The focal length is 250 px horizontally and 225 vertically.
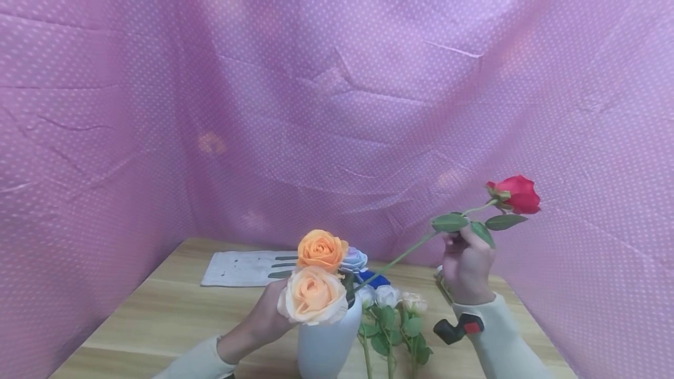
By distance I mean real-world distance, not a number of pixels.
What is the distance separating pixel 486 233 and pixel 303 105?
422 mm

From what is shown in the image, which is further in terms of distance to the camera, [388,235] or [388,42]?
[388,235]

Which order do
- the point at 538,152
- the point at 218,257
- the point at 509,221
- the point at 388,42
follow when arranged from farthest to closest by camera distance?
the point at 218,257 → the point at 538,152 → the point at 388,42 → the point at 509,221

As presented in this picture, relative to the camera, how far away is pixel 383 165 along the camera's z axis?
57.8 cm

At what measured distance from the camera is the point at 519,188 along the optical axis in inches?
15.48

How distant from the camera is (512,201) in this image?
390 mm

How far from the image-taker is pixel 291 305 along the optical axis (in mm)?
279

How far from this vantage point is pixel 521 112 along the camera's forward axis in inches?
22.53

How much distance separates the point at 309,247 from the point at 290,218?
36.9 centimetres

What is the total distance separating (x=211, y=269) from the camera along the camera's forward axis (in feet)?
2.21

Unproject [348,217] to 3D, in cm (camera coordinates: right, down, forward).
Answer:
(1.8, 7.9, 66.1)

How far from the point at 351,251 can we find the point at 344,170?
0.26 metres

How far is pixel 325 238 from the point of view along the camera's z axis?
32.8 cm

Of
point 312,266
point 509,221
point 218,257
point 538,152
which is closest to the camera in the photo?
point 312,266

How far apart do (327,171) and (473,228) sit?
0.32 m

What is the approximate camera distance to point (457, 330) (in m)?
0.36

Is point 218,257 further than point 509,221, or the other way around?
point 218,257

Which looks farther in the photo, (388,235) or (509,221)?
(388,235)

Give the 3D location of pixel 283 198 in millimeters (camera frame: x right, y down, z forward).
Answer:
(-147, 24, 641)

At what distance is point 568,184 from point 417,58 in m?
0.51

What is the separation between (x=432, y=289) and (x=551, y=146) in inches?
19.34

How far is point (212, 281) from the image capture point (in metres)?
0.64

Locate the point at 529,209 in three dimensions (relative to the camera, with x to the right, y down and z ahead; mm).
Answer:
(285, 32, 383)
